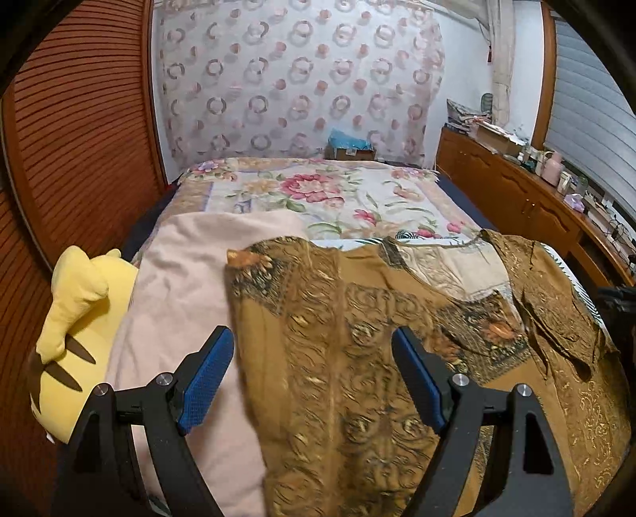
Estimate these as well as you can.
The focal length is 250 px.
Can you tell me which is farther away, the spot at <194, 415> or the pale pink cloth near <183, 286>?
That would be the pale pink cloth near <183, 286>.
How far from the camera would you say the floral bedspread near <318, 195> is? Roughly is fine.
The depth is 96 centimeters.
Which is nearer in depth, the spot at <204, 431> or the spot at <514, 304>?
Pretty sure it's the spot at <204, 431>.
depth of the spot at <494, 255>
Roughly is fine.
Roughly 29 centimeters.
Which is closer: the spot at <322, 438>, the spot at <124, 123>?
Should be the spot at <322, 438>.
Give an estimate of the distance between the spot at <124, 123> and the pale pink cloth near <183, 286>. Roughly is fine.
It's about 84 centimeters.
